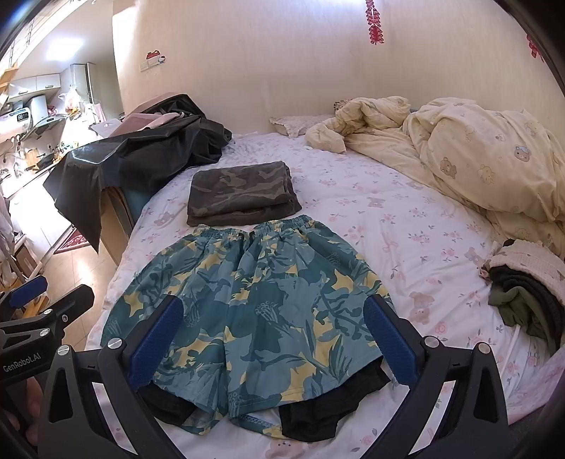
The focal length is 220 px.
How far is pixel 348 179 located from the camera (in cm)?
65.8

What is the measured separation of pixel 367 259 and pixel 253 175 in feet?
1.288

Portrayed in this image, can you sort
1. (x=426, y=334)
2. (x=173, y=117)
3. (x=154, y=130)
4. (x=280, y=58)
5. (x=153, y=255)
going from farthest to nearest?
(x=280, y=58) > (x=173, y=117) > (x=154, y=130) > (x=153, y=255) > (x=426, y=334)

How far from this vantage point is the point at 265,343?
258mm

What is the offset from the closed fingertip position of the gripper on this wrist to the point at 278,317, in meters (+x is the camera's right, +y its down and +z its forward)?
(0.006, 0.077, 0.157)

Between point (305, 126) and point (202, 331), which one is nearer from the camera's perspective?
point (202, 331)

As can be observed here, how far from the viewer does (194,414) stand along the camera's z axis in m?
0.181

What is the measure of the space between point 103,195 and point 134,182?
0.113 meters

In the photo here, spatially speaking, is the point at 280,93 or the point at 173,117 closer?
the point at 173,117

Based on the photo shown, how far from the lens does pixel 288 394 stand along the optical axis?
0.196 m

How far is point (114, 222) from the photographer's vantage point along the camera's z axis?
27.83 inches

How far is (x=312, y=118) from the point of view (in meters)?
1.405

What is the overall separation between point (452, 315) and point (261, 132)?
1.662 metres

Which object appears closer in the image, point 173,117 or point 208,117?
point 173,117

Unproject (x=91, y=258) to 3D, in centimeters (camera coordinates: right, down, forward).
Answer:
(-146.0, 18.9, 128.6)

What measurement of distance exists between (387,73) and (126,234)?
192.9cm

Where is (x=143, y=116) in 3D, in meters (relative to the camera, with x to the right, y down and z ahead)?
(-0.780, -0.713, 0.990)

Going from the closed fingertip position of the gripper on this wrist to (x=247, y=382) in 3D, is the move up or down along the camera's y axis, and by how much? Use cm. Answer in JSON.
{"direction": "down", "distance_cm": 13.5}

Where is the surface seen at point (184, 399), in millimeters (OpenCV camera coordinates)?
(-110, 201, 192)

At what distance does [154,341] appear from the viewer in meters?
0.076

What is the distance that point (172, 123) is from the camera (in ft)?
2.914

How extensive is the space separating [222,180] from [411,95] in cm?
143.0

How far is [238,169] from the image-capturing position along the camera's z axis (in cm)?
62.4

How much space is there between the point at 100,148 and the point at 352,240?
87.1cm

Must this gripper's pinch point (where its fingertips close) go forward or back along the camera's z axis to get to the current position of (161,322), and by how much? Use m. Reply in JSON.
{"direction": "back", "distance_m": 0.044}

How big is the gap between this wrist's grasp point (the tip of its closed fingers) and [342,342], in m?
0.172

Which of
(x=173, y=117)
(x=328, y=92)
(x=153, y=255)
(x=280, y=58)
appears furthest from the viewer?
(x=328, y=92)
